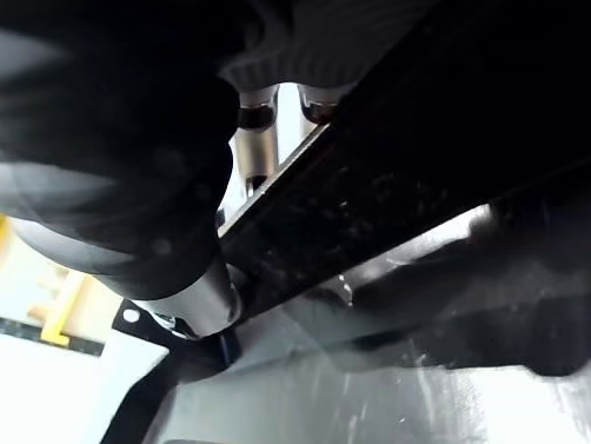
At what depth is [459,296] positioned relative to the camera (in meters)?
0.09

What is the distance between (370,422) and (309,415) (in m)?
0.03

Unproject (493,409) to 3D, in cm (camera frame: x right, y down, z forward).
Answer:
(4.2, 3.9, 7.4)

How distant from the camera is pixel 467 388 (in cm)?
8.0

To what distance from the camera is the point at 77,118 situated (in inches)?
1.96

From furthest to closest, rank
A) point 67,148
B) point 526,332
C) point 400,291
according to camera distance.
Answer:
point 400,291
point 526,332
point 67,148

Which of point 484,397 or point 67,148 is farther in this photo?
point 484,397

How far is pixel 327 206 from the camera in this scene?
0.09m

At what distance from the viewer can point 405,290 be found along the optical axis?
10.6 cm

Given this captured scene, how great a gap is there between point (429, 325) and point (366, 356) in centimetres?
2.2

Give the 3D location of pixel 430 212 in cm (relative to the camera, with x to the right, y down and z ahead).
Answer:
(3.1, -0.2, 8.5)

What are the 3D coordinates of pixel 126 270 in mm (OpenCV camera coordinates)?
(-35, 10, 76)

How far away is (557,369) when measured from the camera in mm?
69

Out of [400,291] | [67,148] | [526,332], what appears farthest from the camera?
[400,291]

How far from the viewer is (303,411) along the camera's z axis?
11.6cm

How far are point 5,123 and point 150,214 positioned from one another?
0.079ft

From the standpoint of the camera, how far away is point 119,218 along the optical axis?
0.206 ft

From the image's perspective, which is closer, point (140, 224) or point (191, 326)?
point (140, 224)

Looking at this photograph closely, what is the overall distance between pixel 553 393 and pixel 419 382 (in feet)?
0.10

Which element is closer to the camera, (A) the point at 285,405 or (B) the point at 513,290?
(B) the point at 513,290

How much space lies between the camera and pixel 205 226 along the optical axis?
3.11 inches

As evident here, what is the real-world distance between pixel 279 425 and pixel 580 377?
0.299 ft
